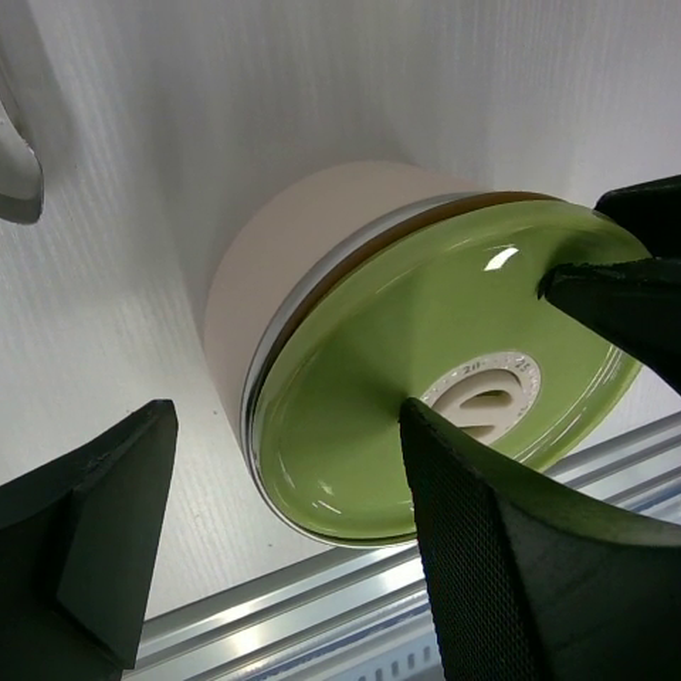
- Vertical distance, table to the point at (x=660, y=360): 10.3 centimeters
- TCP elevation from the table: 5.9 centimeters
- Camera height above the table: 17.5 centimeters
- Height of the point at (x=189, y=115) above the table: 0.0 centimeters
